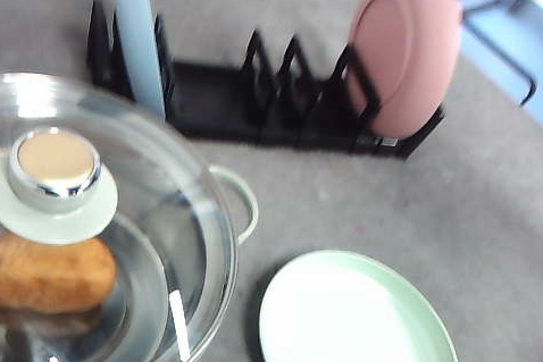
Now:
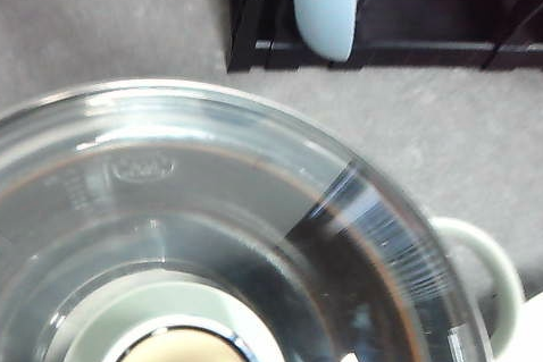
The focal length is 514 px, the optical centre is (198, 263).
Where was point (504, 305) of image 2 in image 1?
[250, 211]
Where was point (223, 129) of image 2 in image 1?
[85, 107]
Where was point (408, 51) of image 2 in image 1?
[209, 129]
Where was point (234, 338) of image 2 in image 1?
[85, 139]
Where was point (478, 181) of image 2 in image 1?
[259, 205]
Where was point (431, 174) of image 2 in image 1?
[229, 199]
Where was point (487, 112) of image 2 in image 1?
[262, 169]
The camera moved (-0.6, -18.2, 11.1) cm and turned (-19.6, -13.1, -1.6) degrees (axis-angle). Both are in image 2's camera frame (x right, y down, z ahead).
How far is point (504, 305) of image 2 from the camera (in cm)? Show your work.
Same point in image 1: (250, 211)
Lens distortion: small
Corrected for the turn = (250, 211) rotated by (19.6, 13.1, 1.6) degrees = (392, 13)
Disparity in y = 13 - 305 = -292 px
Pixels from centre = 13 - 263 = -250 px
Depth = (focal length * move down - pixels from centre * move ahead) / disparity = (514 * (-18.2) - (-250) * 11.1) / (-292) = (-9354.8 - (-2775)) / (-292) = -6579.8 / (-292) = 22.5 cm
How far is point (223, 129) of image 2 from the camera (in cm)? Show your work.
Same point in image 1: (85, 107)
Lens distortion: small
Corrected for the turn = (85, 107) rotated by (19.6, 13.1, 1.6) degrees = (204, -112)
Disparity in y = -112 - 129 = -241 px
Pixels from centre = -112 - 263 = -375 px
Depth = (focal length * move down - pixels from centre * move ahead) / disparity = (514 * (-18.2) - (-375) * 11.1) / (-241) = (-9354.8 - (-4162.5)) / (-241) = -5192.3 / (-241) = 21.5 cm
